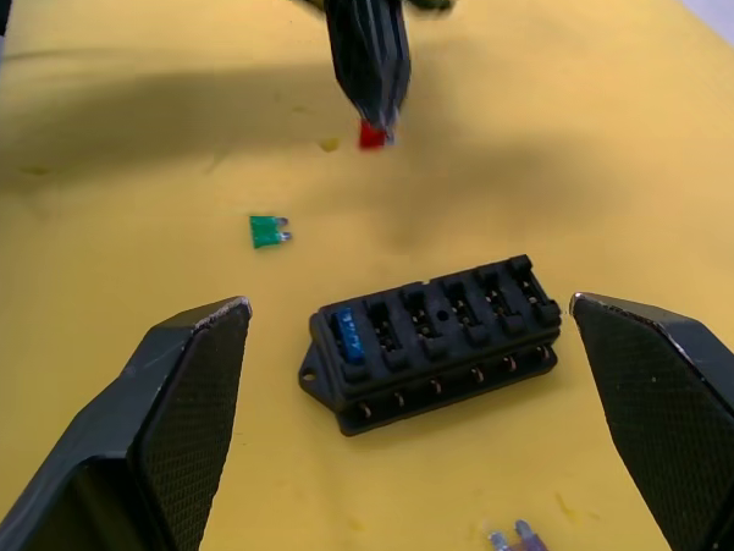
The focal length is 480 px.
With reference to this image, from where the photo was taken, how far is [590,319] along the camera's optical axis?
9.8 centimetres

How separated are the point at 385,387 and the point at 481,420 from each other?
4.9 centimetres

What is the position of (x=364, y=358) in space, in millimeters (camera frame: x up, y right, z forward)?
(-31, -1, 178)

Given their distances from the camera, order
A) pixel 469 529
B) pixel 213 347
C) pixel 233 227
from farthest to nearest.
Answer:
pixel 233 227
pixel 469 529
pixel 213 347

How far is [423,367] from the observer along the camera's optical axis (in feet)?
0.586

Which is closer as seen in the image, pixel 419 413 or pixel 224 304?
pixel 224 304

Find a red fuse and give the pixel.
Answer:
[370, 136]

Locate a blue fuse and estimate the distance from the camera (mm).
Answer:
[349,339], 180 mm

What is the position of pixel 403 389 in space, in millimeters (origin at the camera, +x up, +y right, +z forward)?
(-43, 14, 182)

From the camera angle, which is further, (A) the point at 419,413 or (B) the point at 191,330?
(A) the point at 419,413

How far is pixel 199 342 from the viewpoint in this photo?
7.5cm

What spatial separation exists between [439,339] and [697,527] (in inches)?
4.67

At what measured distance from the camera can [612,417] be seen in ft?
0.293

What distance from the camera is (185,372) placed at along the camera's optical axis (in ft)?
0.226

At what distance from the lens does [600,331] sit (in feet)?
0.309

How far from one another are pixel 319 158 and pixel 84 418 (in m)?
0.230

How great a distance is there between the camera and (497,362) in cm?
19.3

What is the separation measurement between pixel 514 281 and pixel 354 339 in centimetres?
7.3

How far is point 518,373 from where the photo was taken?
19.4 cm
